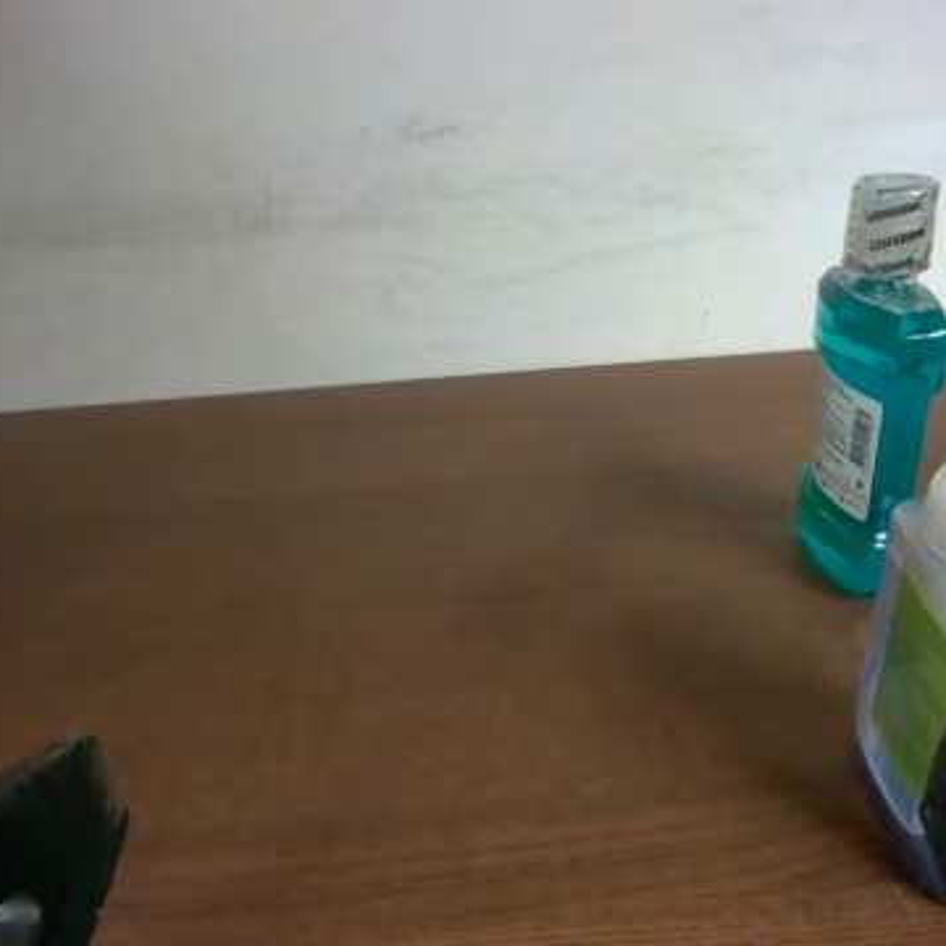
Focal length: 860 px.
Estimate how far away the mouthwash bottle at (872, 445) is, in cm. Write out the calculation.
Physical size ≈ 17.9 cm
Opposite edges: (858, 595), (899, 174)
Apparent size = √((899 - 858)² + (595 - 174)²) = 423 px
Distance from the camera = focal length · physical size / apparent size = 860 · 17.9 / 423 = 36.4 cm
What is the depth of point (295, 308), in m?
0.609
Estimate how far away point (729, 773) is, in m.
0.305
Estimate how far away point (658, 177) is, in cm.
57.4
